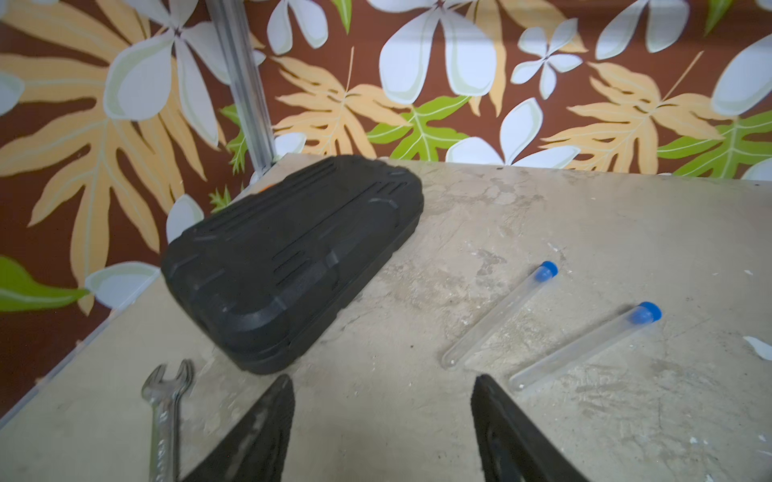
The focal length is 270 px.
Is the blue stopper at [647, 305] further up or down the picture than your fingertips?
Up.
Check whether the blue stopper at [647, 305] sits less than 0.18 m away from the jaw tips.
No.
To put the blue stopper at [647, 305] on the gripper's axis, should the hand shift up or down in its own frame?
Down.
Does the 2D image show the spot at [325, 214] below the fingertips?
No.
